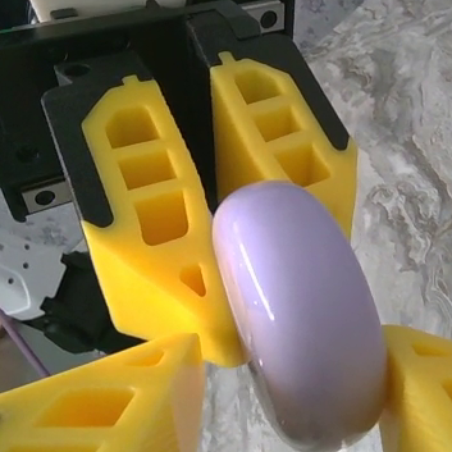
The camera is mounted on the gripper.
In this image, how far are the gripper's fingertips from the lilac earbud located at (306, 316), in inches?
0.9 inches

